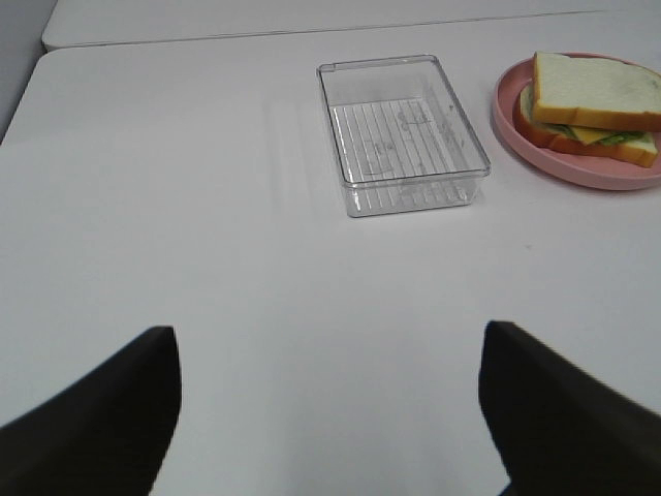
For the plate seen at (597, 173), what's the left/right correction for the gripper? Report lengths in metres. Right by 0.26 m
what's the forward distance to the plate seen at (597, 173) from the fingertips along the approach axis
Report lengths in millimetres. 361 mm
